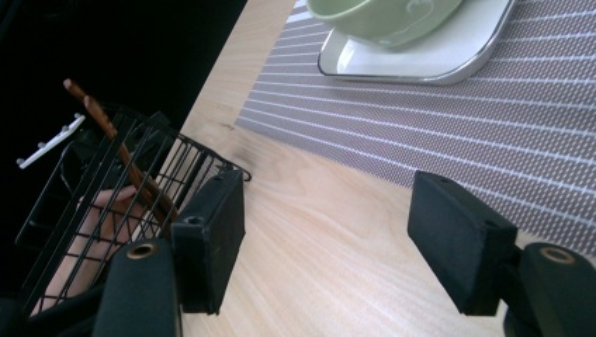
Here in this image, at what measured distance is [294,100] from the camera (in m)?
0.319

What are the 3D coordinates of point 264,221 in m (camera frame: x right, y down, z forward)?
(-0.030, 0.048, 0.279)

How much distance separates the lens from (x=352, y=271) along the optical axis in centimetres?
19.3

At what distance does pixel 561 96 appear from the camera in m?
0.147

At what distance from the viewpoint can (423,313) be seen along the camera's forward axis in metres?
0.155

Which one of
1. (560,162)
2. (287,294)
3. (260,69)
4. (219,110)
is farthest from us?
(219,110)

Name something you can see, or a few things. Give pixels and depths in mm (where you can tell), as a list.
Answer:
- striped mat [492,141]: 162 mm
- wire basket [106,190]
- green bowl [383,17]: 182 mm

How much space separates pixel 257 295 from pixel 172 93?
1.028 m

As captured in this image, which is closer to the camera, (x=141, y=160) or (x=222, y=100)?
(x=141, y=160)

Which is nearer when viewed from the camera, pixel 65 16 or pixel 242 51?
pixel 242 51

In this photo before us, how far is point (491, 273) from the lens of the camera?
0.227 ft

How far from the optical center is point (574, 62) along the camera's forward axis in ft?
0.486

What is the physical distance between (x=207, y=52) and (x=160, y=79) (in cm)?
19.5

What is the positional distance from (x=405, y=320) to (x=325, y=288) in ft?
0.190

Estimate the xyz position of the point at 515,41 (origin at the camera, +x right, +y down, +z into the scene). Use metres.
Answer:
(0.124, -0.072, 0.173)

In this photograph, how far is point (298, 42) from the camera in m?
0.361

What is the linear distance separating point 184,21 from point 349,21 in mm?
1056

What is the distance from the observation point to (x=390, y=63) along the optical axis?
9.20 inches
